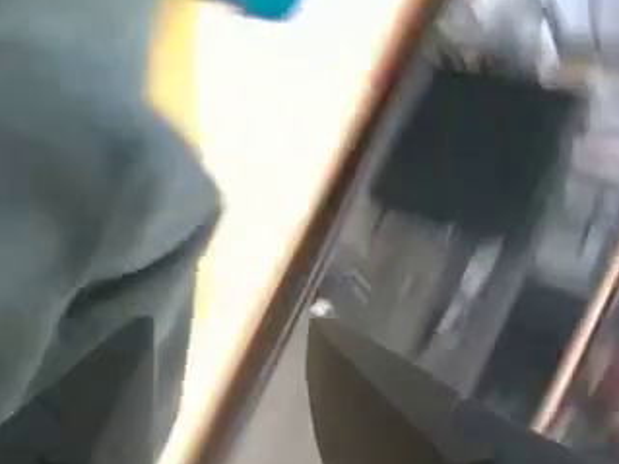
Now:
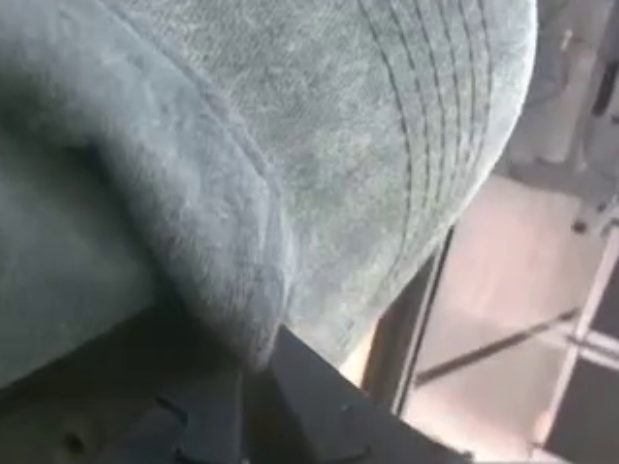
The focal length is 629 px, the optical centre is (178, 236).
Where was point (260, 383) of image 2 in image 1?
on the gripper
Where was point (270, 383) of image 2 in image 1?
on the gripper
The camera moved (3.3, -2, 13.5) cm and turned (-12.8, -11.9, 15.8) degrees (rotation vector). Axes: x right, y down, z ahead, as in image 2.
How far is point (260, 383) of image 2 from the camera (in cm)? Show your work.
Same point in image 1: it moves with the camera, so can't triangulate
Depth ≈ 8.3 cm
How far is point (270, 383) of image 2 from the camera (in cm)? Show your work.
Same point in image 1: it moves with the camera, so can't triangulate
Depth ≈ 8.0 cm
